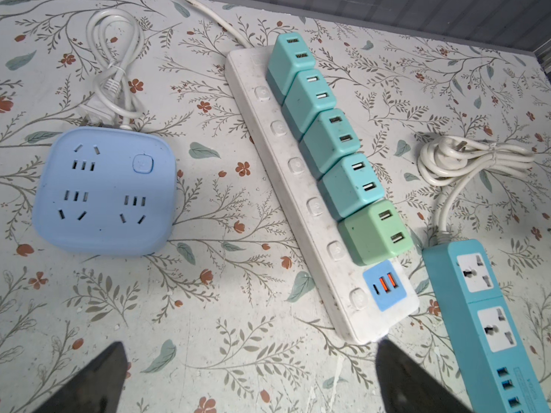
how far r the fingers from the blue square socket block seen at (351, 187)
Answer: ~6.0 in
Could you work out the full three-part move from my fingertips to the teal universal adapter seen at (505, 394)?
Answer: right: 8.8 in; down: 5.7 in; forward: 2.6 in
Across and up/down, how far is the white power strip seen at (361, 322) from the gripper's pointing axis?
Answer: right: 3.7 in; down: 3.4 in
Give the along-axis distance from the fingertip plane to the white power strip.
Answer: ~3.5 in
